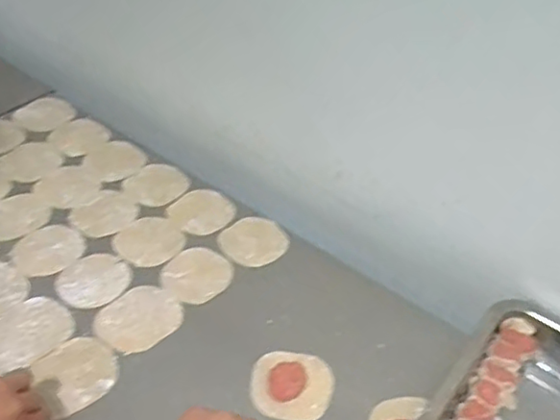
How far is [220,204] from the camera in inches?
31.18

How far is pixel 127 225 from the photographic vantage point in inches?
30.03

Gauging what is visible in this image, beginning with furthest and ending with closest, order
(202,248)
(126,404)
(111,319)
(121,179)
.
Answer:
(121,179) > (202,248) > (111,319) > (126,404)

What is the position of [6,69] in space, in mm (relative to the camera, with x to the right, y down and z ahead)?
(-442, -227, 1015)

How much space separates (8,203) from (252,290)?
0.331m

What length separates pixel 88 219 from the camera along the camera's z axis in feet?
2.525

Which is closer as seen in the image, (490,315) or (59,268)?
(490,315)

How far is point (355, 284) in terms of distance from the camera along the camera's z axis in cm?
70.5

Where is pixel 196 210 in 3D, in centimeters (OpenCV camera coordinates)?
(-10.6, 0.0, 78.6)

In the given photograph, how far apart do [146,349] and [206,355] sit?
0.062 meters

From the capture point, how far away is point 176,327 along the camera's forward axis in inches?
26.17

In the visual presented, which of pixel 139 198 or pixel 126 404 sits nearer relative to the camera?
pixel 126 404

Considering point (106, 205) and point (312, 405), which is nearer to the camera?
point (312, 405)

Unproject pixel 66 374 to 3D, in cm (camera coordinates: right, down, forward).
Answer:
(-21.1, 16.2, 61.7)

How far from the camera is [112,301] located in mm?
680

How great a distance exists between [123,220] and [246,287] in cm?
18.5

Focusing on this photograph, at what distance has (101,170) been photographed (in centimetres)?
82.7

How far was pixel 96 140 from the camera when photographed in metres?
0.862

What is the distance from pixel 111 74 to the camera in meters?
1.068

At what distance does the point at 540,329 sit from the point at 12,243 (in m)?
0.600

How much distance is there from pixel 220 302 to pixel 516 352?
1.041ft

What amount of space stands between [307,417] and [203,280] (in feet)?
0.663

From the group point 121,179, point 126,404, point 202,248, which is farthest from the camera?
point 121,179
